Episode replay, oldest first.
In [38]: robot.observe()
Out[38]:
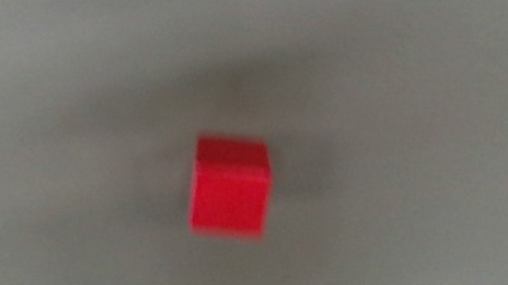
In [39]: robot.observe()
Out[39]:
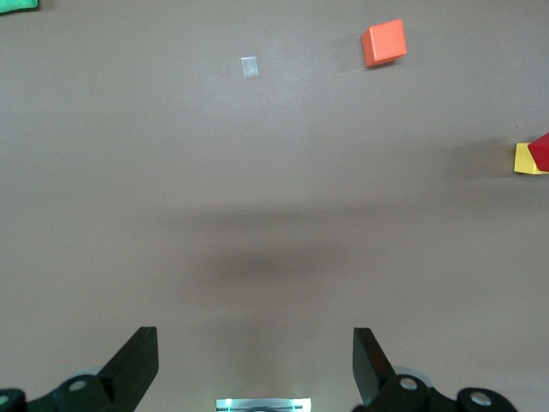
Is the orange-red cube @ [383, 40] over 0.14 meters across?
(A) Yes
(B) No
B
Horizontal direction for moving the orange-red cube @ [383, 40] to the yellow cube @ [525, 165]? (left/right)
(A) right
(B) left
A
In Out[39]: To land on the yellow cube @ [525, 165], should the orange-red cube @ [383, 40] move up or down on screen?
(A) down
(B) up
A
